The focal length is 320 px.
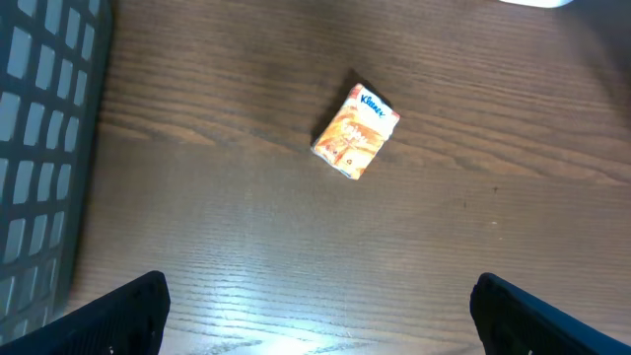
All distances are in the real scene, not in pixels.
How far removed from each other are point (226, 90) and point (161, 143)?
0.079 metres

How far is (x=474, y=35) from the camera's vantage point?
340 mm

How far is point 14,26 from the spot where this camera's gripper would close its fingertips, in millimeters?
209

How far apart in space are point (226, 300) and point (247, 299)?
20 mm

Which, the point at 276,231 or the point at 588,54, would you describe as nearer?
the point at 276,231

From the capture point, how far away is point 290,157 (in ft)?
1.026

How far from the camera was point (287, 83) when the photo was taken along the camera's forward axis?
0.313m

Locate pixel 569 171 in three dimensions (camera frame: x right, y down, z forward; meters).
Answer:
(0.278, -0.008, 0.352)

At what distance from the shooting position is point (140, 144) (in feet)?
0.967

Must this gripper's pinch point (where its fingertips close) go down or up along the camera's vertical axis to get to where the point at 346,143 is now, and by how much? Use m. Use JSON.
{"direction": "up", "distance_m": 0.065}

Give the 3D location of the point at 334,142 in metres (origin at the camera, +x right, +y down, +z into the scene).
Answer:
(0.014, -0.032, 0.287)

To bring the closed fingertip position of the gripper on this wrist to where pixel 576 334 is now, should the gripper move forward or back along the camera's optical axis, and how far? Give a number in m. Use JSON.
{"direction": "back", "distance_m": 0.036}

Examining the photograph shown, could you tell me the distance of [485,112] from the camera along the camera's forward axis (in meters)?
0.340

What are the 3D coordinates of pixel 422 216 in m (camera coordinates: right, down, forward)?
(0.106, 0.040, 0.329)

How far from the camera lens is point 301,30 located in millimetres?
316

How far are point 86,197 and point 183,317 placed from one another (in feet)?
0.462

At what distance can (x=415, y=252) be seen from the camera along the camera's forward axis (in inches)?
12.87

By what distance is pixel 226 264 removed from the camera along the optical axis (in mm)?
303

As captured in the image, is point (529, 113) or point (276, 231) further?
point (529, 113)

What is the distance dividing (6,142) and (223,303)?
0.205 m

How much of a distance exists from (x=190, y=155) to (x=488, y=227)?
31.1 centimetres

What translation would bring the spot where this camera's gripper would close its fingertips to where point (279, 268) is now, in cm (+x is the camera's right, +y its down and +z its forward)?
(-3.7, 5.4, 21.4)

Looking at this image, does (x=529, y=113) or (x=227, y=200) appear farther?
(x=529, y=113)

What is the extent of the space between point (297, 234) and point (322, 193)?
0.047 meters

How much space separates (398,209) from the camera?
326 mm
